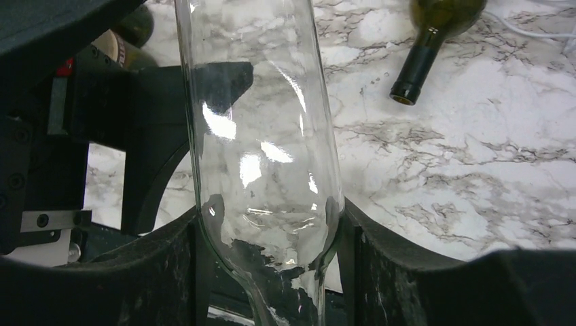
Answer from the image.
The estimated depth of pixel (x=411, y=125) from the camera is 35 centimetres.
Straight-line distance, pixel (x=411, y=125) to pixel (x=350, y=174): 9 centimetres.
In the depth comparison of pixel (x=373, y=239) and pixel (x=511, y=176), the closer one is pixel (x=373, y=239).
